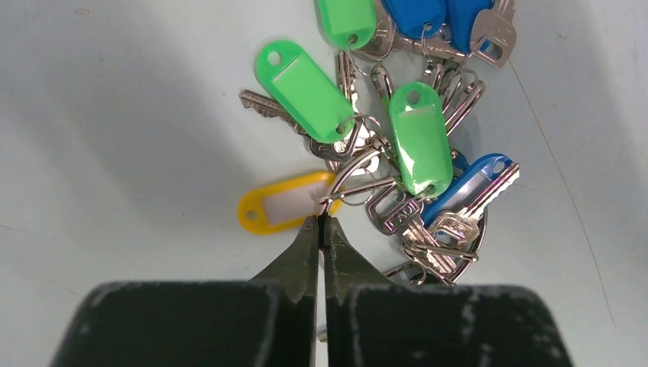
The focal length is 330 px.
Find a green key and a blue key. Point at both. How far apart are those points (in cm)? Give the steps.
Green key: pixel (422, 145), depth ≈ 13.4 cm
Blue key: pixel (477, 176), depth ≈ 14.8 cm
Gap in the image plane ≈ 3.2 cm
Depth gap = 14.8 − 13.4 = 1.4 cm
Total distance = √(gap in the image plane² + depth gap²) = √(3.2² + 1.4²) = 3.5 cm
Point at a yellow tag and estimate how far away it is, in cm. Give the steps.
Pixel: (275, 206)
Edge pixels: (238, 218), (322, 194)
Size in the image = √((322 − 238)² + (218 − 194)²) = 87 px
Actual size ≈ 3.8 cm
Depth = focal length × actual size ÷ size in the image = 330 × 3.8 ÷ 87 = 14.4 cm
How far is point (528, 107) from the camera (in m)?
0.16
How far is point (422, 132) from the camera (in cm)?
13.4
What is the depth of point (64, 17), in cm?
12.1
